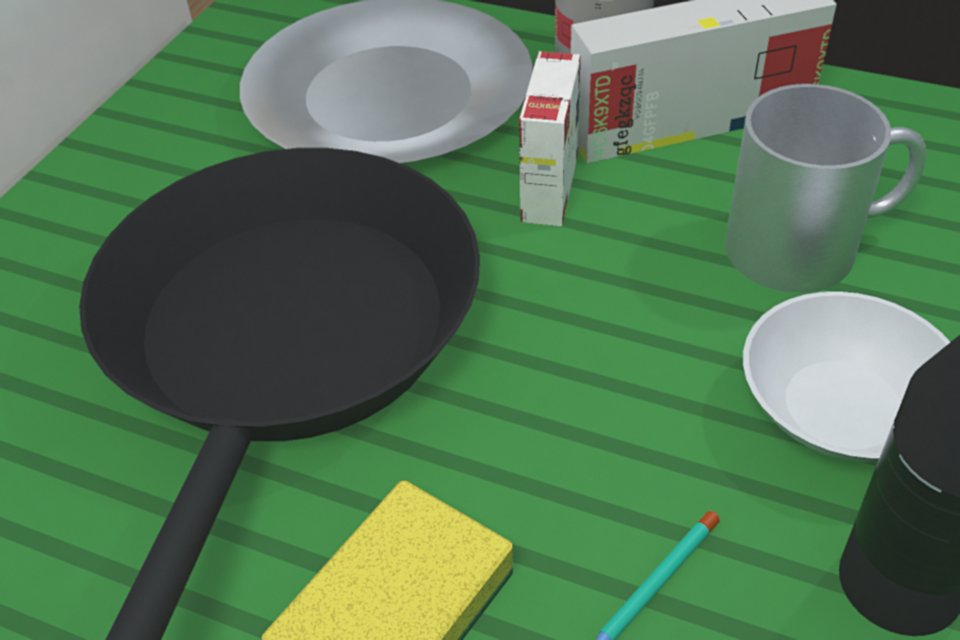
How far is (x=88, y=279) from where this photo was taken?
64.8cm

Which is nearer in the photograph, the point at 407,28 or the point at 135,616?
the point at 135,616

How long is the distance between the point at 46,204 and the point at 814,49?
0.56 metres

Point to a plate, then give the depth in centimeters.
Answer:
(387, 79), 85.5 centimeters

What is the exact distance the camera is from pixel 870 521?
19.32 inches

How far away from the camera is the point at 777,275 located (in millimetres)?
673

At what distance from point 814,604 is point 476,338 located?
0.820 feet

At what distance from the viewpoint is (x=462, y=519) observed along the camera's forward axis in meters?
0.54

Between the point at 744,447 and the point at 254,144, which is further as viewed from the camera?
the point at 254,144

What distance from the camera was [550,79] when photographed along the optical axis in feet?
2.30

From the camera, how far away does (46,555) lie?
1.862 ft

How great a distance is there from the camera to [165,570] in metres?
0.49

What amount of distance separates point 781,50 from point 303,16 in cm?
41.4

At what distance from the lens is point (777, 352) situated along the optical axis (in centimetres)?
62.5

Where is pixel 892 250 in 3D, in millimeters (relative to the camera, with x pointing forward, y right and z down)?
(702, 270, -46)

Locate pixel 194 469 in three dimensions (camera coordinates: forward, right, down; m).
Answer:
(0.542, -0.144, 0.076)

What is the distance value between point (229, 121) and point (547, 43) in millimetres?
268

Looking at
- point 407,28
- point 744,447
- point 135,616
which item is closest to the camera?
point 135,616
